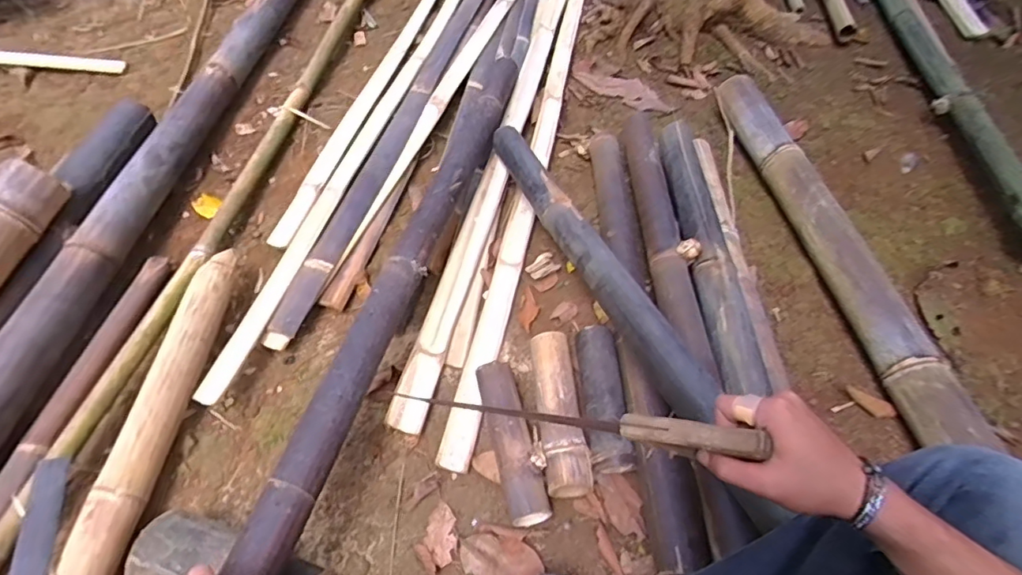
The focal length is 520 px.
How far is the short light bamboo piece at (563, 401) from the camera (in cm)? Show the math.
Edges: (546, 331), (572, 498)
Actual size ≈ 26.4 cm
Size in the image = √((572 - 546)² + (498 - 331)²) = 169 px
Depth = focal length · actual size / size in the image = 520 · 26.4 / 169 = 81.2 cm
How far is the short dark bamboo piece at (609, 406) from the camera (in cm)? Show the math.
Edges: (589, 325), (617, 473)
Actual size ≈ 23.7 cm
Size in the image = √((617 - 589)² + (473 - 325)²) = 151 px
Depth = focal length · actual size / size in the image = 520 · 23.7 / 151 = 81.6 cm
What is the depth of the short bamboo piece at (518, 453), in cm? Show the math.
Edges: (489, 362), (536, 525)
Actual size ≈ 25.6 cm
Size in the image = √((536 - 489)² + (525 - 362)²) = 170 px
Depth = focal length · actual size / size in the image = 520 · 25.6 / 170 = 78.3 cm
